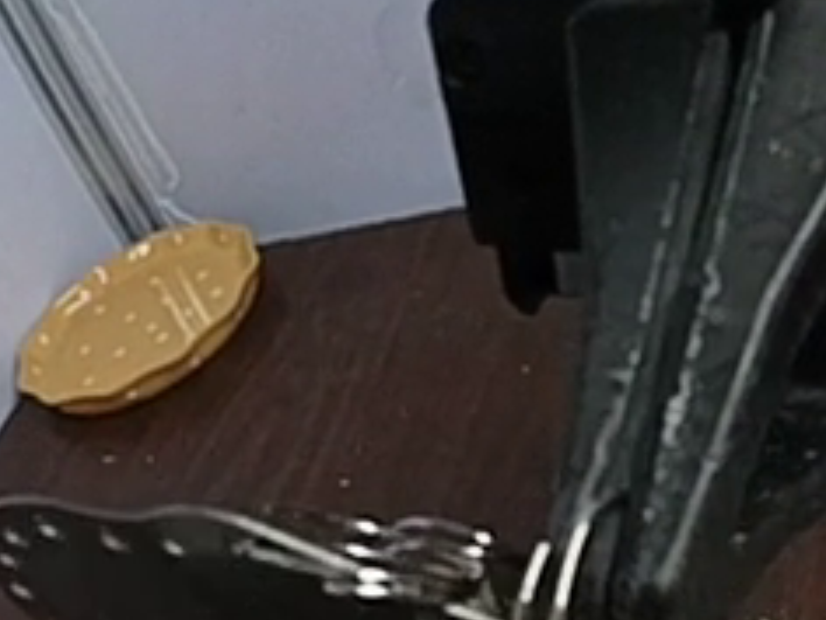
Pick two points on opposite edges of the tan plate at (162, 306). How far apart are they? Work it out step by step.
True size ≈ 19.0 cm
Opposite edges: (32, 394), (254, 247)
Apparent size = √((254 − 32)² + (394 − 247)²) = 266 px
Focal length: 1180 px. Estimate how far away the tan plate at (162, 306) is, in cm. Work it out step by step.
Depth = focal length × true size / apparent size = 1180 × 19.0 / 266 = 84.3 cm
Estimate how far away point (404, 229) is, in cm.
79.6
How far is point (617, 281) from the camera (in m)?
0.120
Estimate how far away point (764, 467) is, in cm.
12.8
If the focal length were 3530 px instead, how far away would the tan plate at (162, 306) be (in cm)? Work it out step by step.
Depth = focal length × true size / apparent size = 3530 × 19.0 / 266 = 252.1 cm
